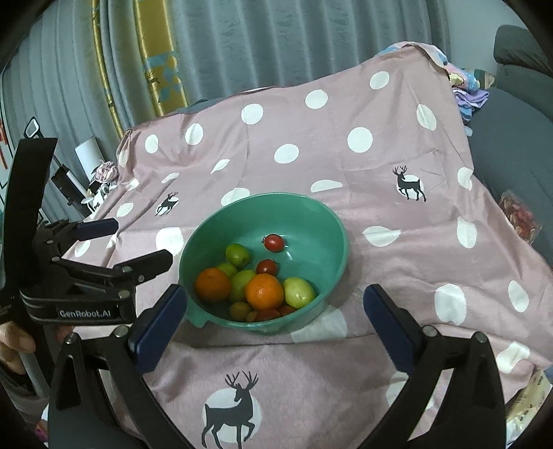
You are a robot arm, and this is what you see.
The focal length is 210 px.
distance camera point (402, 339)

about 0.063 m

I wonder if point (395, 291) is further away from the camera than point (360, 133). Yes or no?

no

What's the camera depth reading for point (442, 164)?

about 0.371 m

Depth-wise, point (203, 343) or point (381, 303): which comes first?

point (381, 303)

